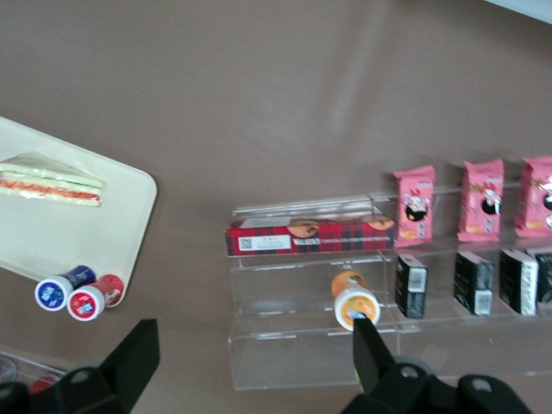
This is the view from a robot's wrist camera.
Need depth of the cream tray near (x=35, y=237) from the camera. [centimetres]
Roughly 62 centimetres.
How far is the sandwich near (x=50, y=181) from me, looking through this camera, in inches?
Roughly 21 inches.
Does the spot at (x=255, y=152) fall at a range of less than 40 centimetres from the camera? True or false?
False.
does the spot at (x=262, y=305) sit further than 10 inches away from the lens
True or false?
True.
